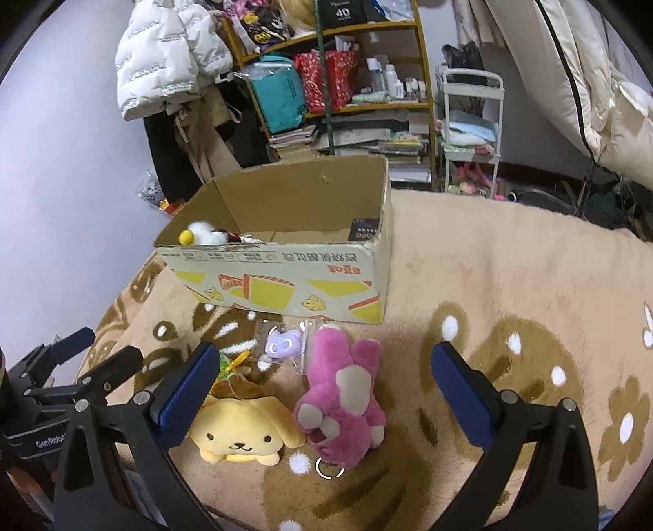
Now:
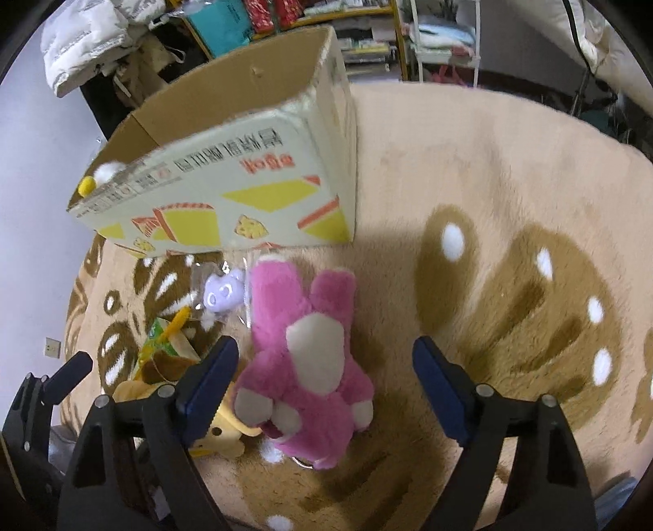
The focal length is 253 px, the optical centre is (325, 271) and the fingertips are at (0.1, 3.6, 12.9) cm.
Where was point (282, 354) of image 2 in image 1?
[332, 386]
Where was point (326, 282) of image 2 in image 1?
[363, 346]
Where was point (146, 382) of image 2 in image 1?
[216, 397]
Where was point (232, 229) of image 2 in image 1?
[300, 302]
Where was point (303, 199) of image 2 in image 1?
[357, 293]
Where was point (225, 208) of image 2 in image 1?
[302, 288]
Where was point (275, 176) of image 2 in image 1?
[345, 277]
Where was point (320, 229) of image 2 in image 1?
[362, 312]
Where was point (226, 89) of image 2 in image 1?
[297, 186]
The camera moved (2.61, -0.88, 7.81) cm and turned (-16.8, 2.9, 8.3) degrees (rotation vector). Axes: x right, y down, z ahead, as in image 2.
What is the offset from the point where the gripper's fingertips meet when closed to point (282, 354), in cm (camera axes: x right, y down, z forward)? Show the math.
In image 1: (332, 386)
Lens distortion: too large to triangulate
Depth ≈ 11.7 cm
Right of the camera ≈ -2.1 cm
Down from the camera ≈ 4.0 cm
Offset = (right, down, depth) − fingertips = (-2.1, 4.0, 11.7) − (0.1, 3.6, 12.9) = (-2.2, 0.4, -1.2) cm
Between the fingers? maybe
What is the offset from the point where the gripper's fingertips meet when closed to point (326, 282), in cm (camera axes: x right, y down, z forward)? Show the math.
In image 1: (363, 346)
Lens distortion: too large to triangulate
Depth ≈ 14.7 cm
Right of the camera = (x − centre x) × depth / focal length = (326 − 325) × 14.7 / 253 = 0.1 cm
Down from the camera = (y − centre y) × depth / focal length = (282 − 271) × 14.7 / 253 = 0.6 cm
Offset = (right, down, depth) − fingertips = (0.1, 0.6, 14.7) − (0.1, 3.6, 12.9) = (0.0, -3.0, 1.8) cm
Between the fingers? no
